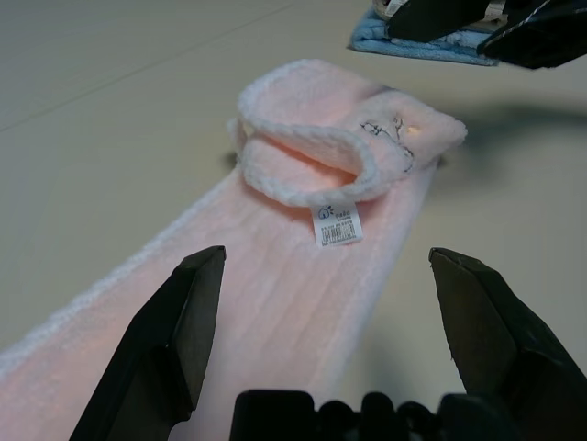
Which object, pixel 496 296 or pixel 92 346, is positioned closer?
pixel 496 296

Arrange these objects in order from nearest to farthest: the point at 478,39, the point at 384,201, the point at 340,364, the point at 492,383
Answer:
the point at 492,383
the point at 340,364
the point at 384,201
the point at 478,39

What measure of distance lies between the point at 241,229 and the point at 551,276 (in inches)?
7.29

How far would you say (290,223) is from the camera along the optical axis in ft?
0.731

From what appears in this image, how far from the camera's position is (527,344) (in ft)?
0.232

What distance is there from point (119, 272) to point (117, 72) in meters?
0.320

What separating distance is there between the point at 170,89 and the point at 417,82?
0.878ft

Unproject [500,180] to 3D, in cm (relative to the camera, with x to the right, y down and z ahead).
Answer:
(15.6, -3.2, 27.1)

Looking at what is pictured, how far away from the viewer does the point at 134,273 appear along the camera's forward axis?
215 mm

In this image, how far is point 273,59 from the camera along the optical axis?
44.6cm

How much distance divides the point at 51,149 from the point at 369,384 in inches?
12.65

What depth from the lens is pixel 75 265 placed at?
0.222 meters

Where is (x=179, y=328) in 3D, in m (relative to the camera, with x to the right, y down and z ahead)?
(-0.026, 0.024, 0.083)

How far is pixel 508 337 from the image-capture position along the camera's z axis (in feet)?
0.243

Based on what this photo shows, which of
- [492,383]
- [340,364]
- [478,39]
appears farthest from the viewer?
[478,39]

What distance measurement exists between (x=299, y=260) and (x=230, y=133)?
0.107 meters

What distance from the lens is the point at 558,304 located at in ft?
0.642

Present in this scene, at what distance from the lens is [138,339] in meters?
0.077

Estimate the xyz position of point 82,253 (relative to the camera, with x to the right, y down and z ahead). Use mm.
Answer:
(-135, 19, 229)

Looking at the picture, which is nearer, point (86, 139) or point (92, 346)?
point (92, 346)

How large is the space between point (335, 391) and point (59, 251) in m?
0.191

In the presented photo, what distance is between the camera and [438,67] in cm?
40.9

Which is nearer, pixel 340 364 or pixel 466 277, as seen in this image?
pixel 466 277
